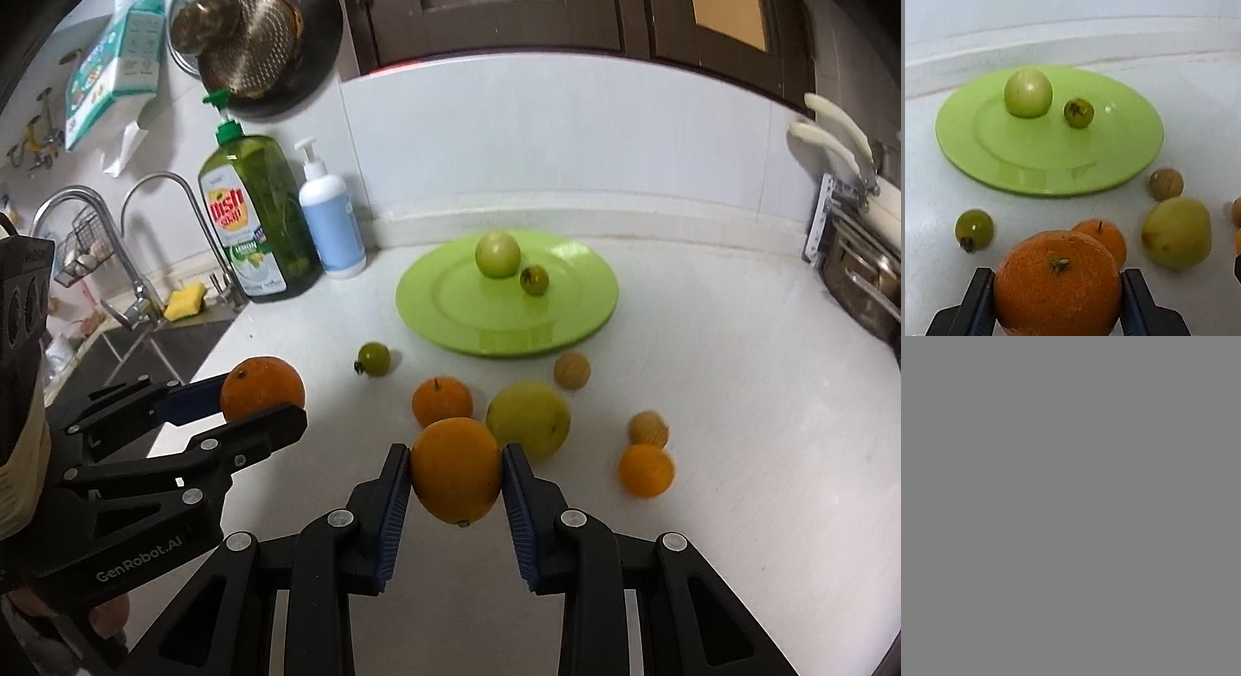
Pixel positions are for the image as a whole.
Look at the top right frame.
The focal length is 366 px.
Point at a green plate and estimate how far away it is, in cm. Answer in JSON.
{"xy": [1121, 161], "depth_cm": 31.5}
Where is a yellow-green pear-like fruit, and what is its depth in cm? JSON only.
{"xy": [1175, 232], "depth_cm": 22.5}
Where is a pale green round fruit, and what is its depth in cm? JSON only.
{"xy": [1027, 94], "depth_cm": 35.5}
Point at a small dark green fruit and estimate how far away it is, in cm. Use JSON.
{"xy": [1079, 112], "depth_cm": 35.0}
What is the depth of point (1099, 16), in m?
0.474
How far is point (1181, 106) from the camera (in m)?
0.428
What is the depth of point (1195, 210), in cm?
23.1
